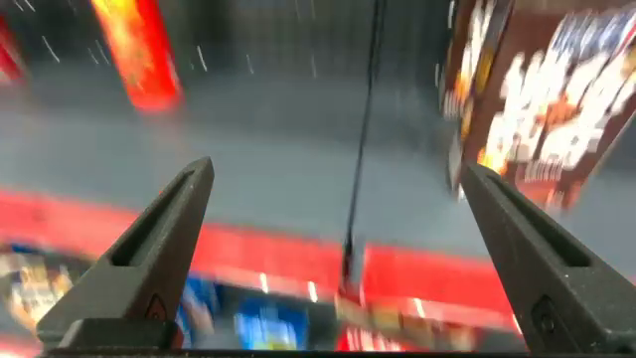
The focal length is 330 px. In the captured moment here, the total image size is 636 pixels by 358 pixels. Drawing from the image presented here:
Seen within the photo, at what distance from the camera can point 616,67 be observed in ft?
0.660

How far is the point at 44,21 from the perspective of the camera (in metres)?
0.490

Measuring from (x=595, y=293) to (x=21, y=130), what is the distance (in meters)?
0.508

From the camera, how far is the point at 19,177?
0.305 metres

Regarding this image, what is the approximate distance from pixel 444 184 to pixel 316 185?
117 mm

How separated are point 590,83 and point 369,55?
0.274 m

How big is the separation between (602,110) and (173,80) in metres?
0.393

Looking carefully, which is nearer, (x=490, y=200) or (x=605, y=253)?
(x=490, y=200)

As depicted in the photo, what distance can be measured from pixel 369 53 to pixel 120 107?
1.073ft

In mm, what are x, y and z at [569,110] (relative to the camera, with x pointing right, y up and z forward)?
(175, 46, 223)

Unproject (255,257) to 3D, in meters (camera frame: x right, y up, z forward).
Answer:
(-0.050, -0.066, 0.268)

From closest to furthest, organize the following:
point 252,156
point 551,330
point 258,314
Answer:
point 551,330 < point 252,156 < point 258,314

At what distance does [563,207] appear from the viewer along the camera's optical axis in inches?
10.52

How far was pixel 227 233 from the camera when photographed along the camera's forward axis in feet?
0.882

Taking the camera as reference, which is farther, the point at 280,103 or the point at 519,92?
the point at 280,103

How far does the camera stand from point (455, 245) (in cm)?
25.2

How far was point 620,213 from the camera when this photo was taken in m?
0.268

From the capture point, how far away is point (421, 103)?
39.4 cm

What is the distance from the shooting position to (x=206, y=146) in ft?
1.114

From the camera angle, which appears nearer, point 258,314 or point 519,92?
point 519,92

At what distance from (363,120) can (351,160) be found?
0.071m

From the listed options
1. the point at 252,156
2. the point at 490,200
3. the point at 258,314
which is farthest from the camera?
the point at 258,314

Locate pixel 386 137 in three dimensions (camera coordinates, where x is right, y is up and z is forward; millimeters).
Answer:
(74, 42, 346)
